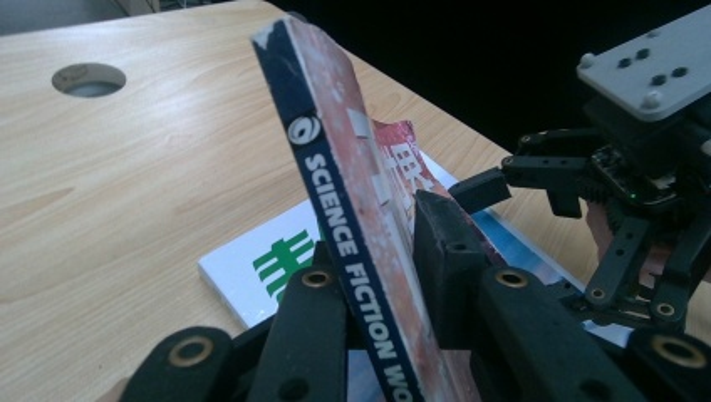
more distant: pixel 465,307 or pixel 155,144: Pixel 155,144.
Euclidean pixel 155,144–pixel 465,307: 25.9 centimetres.
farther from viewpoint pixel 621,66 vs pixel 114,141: Pixel 114,141.
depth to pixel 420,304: 8.1 centimetres.
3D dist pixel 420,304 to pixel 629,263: 12.4 centimetres.
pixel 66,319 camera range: 17.6 centimetres.
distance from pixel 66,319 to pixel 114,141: 13.1 centimetres.
